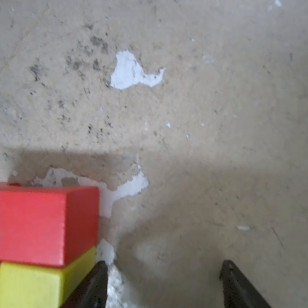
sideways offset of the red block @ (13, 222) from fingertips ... 6 cm left.
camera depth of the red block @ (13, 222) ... 8 cm.
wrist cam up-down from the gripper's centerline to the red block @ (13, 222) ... 3 cm up.
